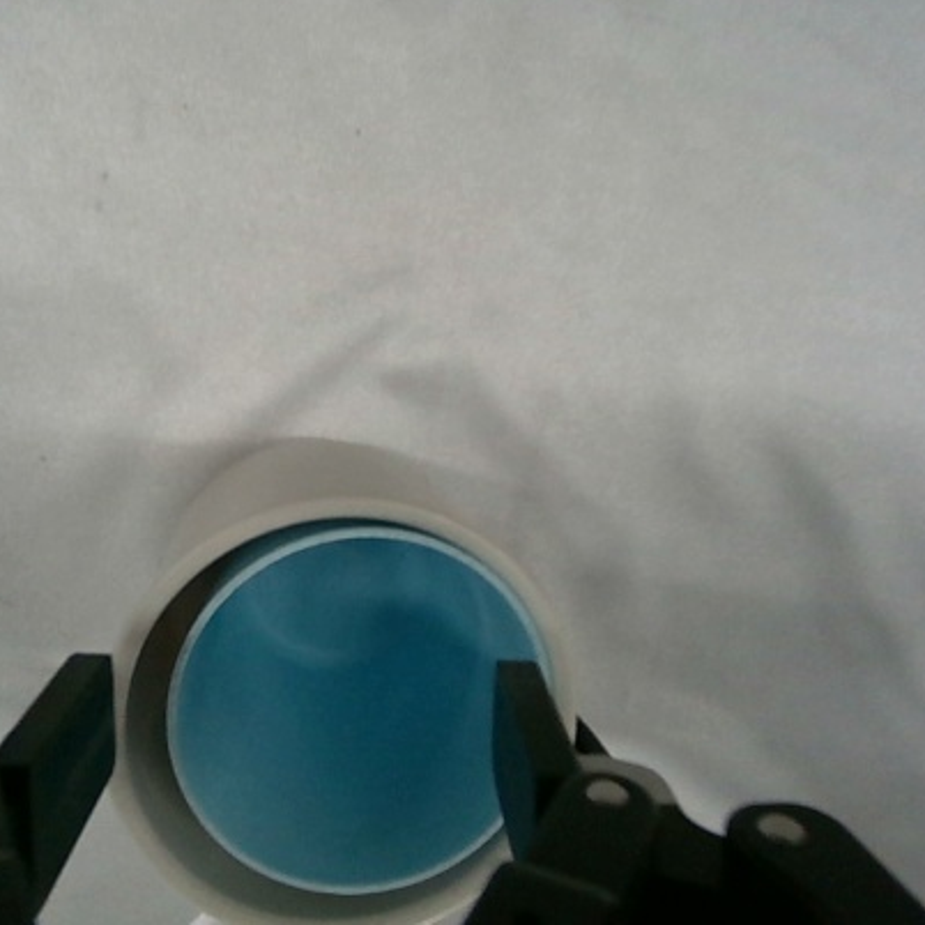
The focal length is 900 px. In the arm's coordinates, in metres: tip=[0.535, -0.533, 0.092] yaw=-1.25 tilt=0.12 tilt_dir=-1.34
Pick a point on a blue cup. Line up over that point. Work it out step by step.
Blue cup: pixel (334, 673)
Where the gripper would land: (288, 592)
Offset right in the picture: about 0.010 m
Offset up in the picture: about -0.019 m
Picture right, in the arm's axes = (cos(yaw), sin(yaw)) = (cos(-1.25), sin(-1.25)) = (0.315, -0.949)
Picture up, in the arm's axes = (-sin(yaw), cos(yaw)) = (0.949, 0.315)
Move = offset right * picture right + offset up * picture up = 0.010 * (0.315, -0.949) + (-0.019) * (0.949, 0.315) = (-0.015, -0.015) m
New position = tip + move = (0.535, -0.533) + (-0.015, -0.015) = (0.520, -0.548) m
Length of the move = sqrt((-0.015)^2 + (-0.015)^2) = 0.021 m
Lined up already (within 0.02 m)? 0.021 >= 0.02, so no
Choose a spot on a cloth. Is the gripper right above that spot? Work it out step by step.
Cloth: pixel (615, 171)
Where the gripper would land: (288, 592)
Offset right in the picture: about 0.097 m
Offset up in the picture: about 0.111 m
Picture right, in the arm's axes = (cos(yaw), sin(yaw)) = (cos(-1.25), sin(-1.25)) = (0.315, -0.949)
Picture up, in the arm's axes = (-sin(yaw), cos(yaw)) = (0.949, 0.315)
Move = offset right * picture right + offset up * picture up = 0.097 * (0.315, -0.949) + 0.111 * (0.949, 0.315) = (0.136, -0.057) m
New position = tip + move = (0.535, -0.533) + (0.136, -0.057) = (0.671, -0.590) m
Length of the move = sqrt(0.136^2 + (-0.057)^2) = 0.147 m
Lined up (within 0.02 m)? 0.147 >= 0.02, so no
